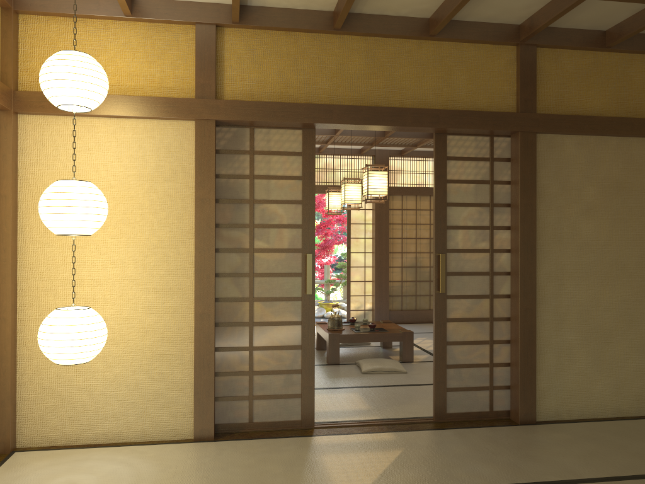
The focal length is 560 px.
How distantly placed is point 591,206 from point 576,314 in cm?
86

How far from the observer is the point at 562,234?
4.37 meters

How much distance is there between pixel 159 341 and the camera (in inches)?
153

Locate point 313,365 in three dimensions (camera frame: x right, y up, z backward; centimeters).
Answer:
(-7, -92, -417)

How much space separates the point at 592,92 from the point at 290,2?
8.09 ft

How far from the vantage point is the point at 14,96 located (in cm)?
367

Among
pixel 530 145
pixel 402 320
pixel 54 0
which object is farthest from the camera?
pixel 402 320

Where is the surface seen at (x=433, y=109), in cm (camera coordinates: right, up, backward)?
(82, 98, -413)

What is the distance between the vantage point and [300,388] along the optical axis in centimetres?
417

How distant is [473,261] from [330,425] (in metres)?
1.68

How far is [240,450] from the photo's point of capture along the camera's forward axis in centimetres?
366

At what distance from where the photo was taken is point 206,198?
3885 mm

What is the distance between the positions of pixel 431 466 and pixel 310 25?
10.1ft

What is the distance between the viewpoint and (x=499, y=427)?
13.6 ft

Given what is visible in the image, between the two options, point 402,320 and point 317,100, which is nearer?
point 317,100

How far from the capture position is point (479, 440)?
152 inches

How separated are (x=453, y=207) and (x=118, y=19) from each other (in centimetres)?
278

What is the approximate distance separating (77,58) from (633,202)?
414cm

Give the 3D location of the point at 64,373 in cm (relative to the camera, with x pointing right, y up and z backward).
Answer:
(-175, -89, -378)

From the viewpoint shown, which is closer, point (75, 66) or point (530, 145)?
point (75, 66)

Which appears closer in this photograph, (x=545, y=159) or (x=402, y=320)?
(x=545, y=159)

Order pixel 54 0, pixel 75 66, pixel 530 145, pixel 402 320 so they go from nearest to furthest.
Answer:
1. pixel 75 66
2. pixel 54 0
3. pixel 530 145
4. pixel 402 320

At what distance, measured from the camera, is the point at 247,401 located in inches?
161
